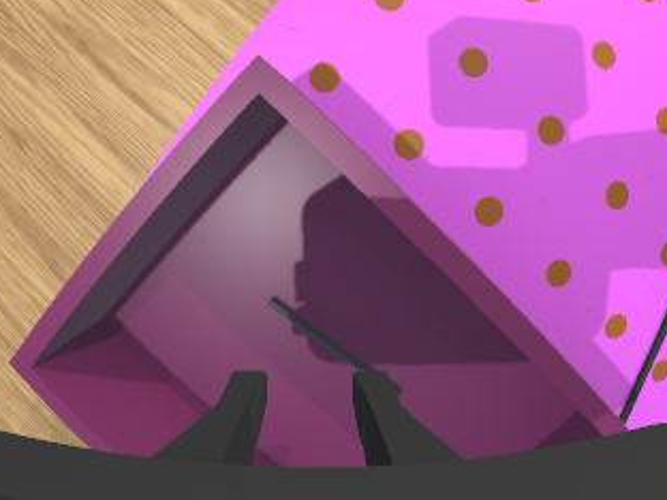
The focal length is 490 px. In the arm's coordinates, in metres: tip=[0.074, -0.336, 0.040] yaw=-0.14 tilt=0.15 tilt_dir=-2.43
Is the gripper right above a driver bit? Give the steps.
Driver bit: at (321, 338)
Going straight down, the gripper lands at: (323, 329)
Offset right in the picture ~ 0.000 m
Offset up in the picture ~ -0.003 m
Picture right, in the arm's axes = (cos(yaw), sin(yaw)) = (cos(-0.14), sin(-0.14)) = (0.990, -0.140)
Picture up, in the arm's axes = (-sin(yaw), cos(yaw)) = (0.140, 0.990)
Move = offset right * picture right + offset up * picture up = 0.000 * (0.990, -0.140) + (-0.003) * (0.140, 0.990) = (0.000, -0.003) m
Goal = tip + move = (0.074, -0.336) + (0.000, -0.003) = (0.074, -0.339) m
Length of the move = sqrt(0.000**2 + (-0.003)**2) = 0.003 m
Lined up (within 0.02 m)? 0.003 < 0.02, so yes
